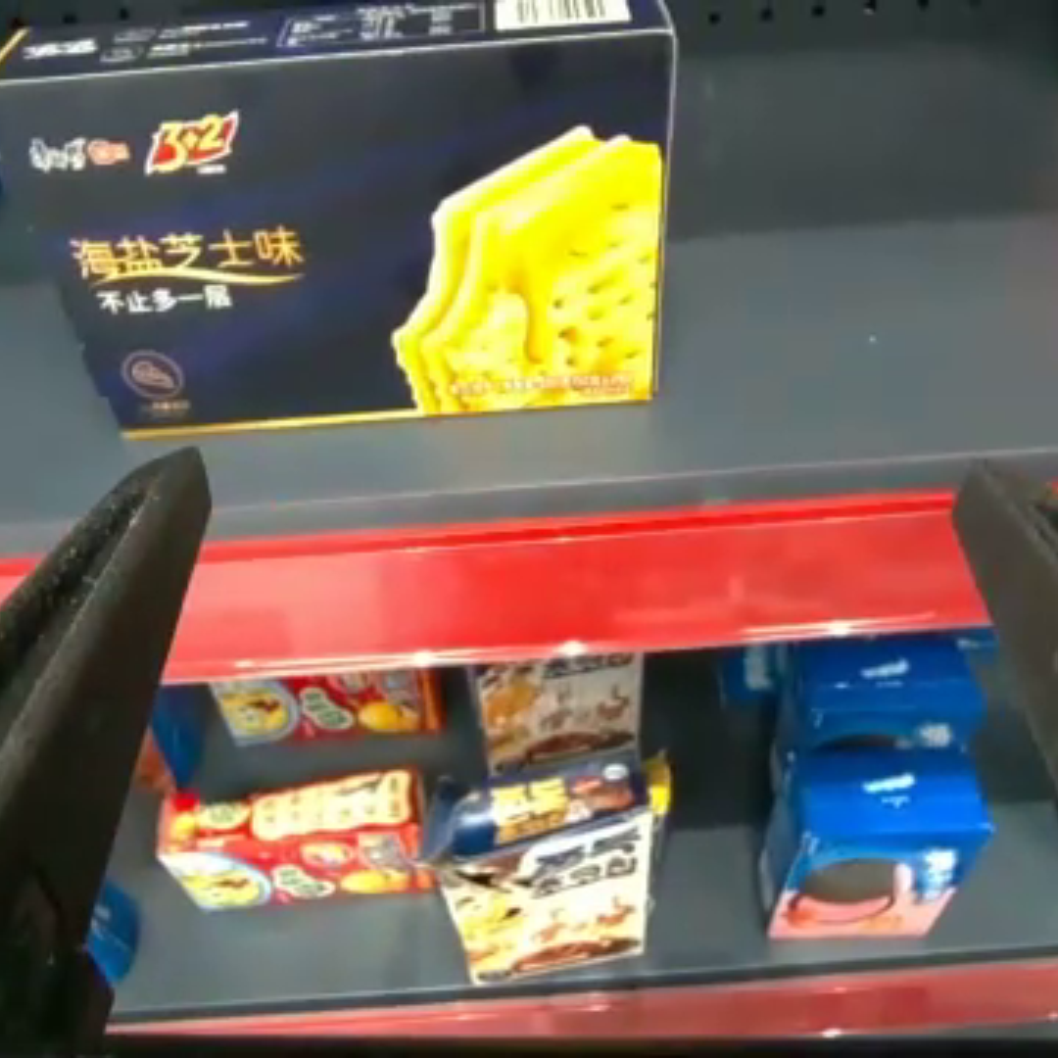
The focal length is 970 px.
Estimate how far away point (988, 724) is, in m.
0.648
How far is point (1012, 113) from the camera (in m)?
0.397
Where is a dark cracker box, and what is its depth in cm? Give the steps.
Position in the image: (348, 218)
Edge pixels: (37, 232), (664, 190)
Size in pixels = √((664 - 37)² + (232 - 190)²) = 628 px
True size ≈ 15.9 cm
Distance = focal length × true size / size in pixels = 970 × 15.9 / 628 = 24.6 cm
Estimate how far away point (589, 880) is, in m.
0.501
